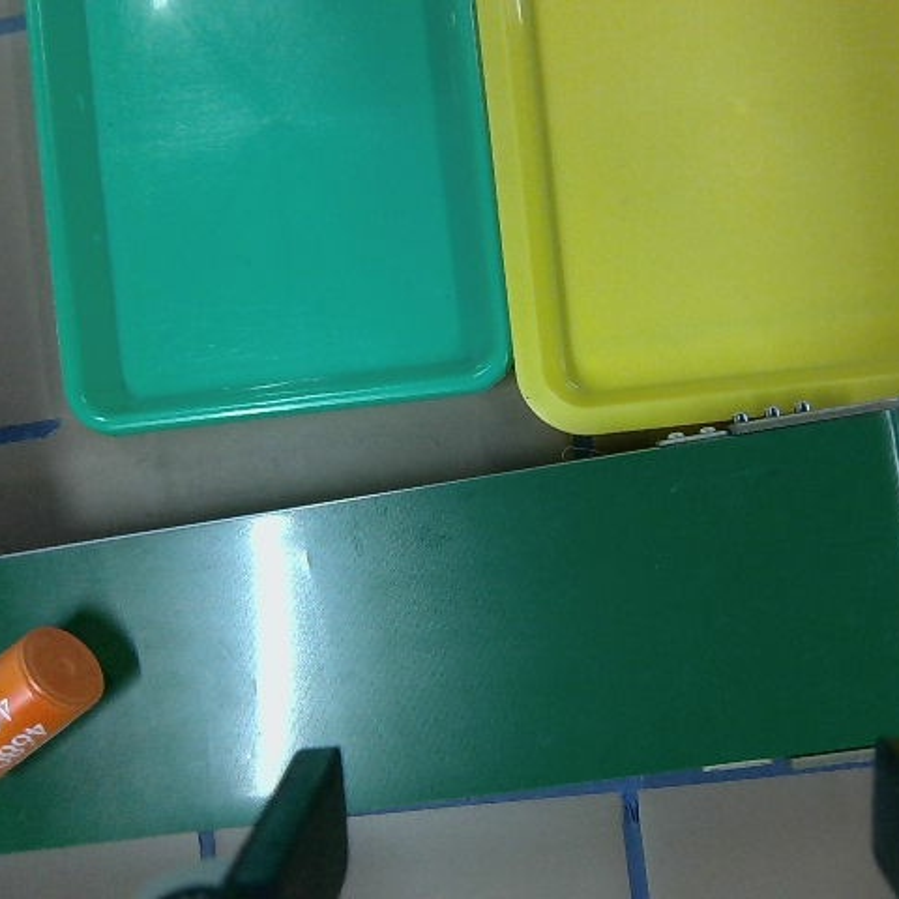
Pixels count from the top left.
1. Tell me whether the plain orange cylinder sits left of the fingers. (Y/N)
Y.
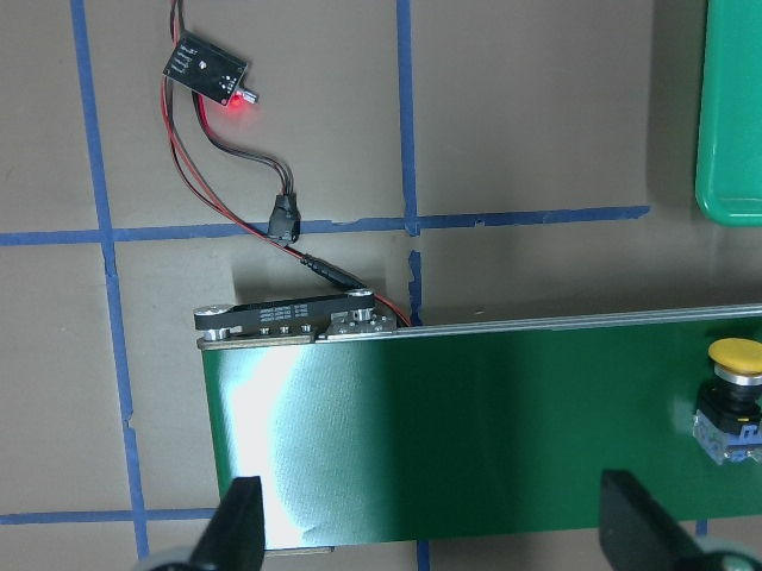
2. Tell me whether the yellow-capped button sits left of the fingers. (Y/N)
N.
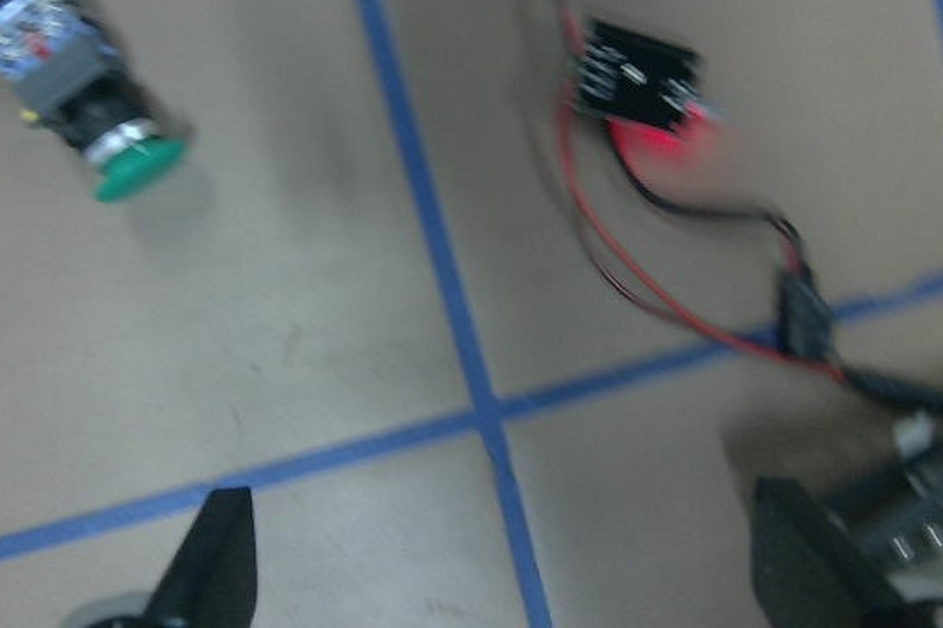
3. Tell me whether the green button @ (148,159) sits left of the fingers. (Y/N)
Y.
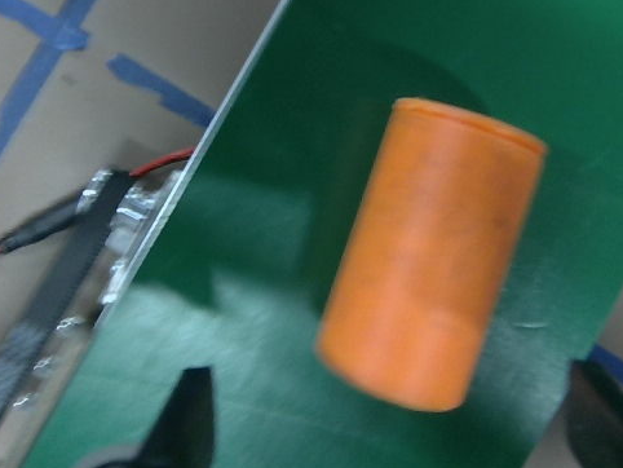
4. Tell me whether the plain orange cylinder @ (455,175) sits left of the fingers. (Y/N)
N.
